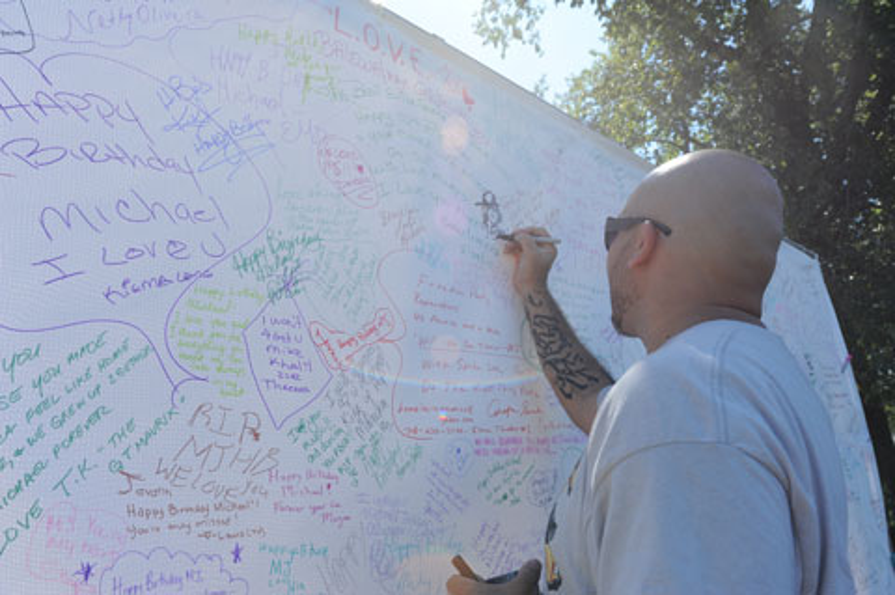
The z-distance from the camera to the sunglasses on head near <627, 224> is 1.16 m.
